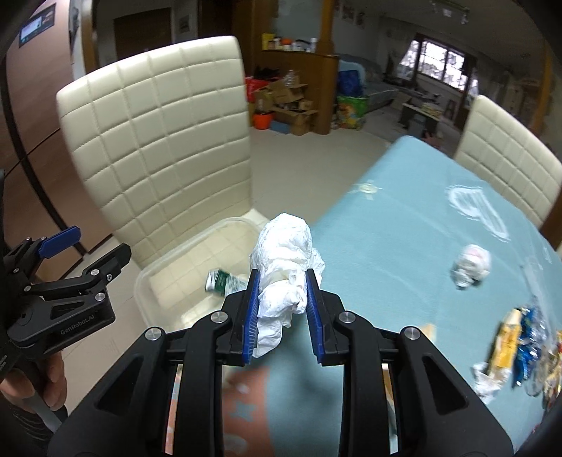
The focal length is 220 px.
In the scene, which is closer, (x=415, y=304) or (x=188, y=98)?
(x=415, y=304)

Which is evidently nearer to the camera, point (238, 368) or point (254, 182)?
point (238, 368)

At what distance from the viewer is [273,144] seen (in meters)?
1.907

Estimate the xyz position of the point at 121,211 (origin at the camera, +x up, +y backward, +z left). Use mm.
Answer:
(28, -349, 320)

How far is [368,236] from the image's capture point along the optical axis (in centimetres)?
21.7

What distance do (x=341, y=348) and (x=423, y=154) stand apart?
1.506ft

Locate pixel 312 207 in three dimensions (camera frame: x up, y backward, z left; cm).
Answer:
(11.7, -136.1, -19.9)

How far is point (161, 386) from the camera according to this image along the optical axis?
1.82 inches

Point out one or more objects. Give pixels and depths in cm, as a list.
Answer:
- bin [154,270]: 34.2 cm
- teal tablecloth [404,246]: 20.7 cm
- crumpled white tissue wad [283,252]: 11.9 cm

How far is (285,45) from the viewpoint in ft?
5.650

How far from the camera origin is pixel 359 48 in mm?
3117

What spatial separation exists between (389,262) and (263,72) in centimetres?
236.8

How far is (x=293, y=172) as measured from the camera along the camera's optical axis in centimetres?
161.0

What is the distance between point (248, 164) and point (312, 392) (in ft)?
1.704

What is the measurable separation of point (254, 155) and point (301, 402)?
1.816 meters

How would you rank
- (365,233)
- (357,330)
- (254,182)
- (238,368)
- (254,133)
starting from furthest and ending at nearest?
(254,133) → (254,182) → (365,233) → (238,368) → (357,330)

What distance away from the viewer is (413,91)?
11.762 feet

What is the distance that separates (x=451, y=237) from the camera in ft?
0.716
